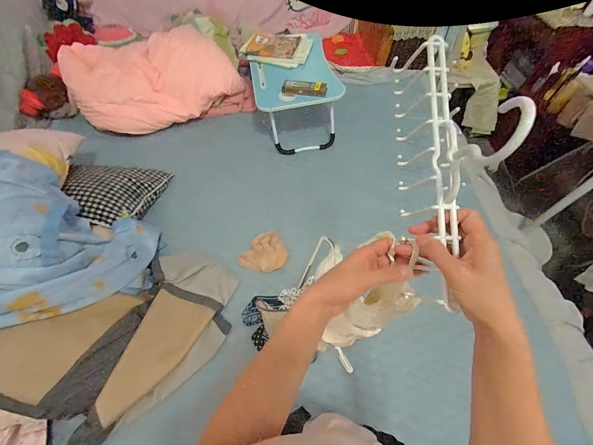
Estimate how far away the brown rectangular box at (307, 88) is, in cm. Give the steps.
Edge pixels: (281, 88), (327, 90)
True size ≈ 19.4 cm
Size in the image = √((327 − 281)² + (90 − 88)²) = 46 px
Focal length ≈ 270 px
Depth = focal length × true size / size in the image = 270 × 19.4 / 46 = 113.9 cm
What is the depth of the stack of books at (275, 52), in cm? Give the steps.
Edge pixels: (239, 50), (310, 51)
True size ≈ 35.9 cm
Size in the image = √((310 − 239)² + (51 − 50)²) = 71 px
Depth = focal length × true size / size in the image = 270 × 35.9 / 71 = 136.5 cm
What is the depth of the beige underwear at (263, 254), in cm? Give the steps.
Edge pixels: (239, 256), (288, 256)
True size ≈ 18.2 cm
Size in the image = 288 − 239 = 49 px
Depth = focal length × true size / size in the image = 270 × 18.2 / 49 = 100.3 cm
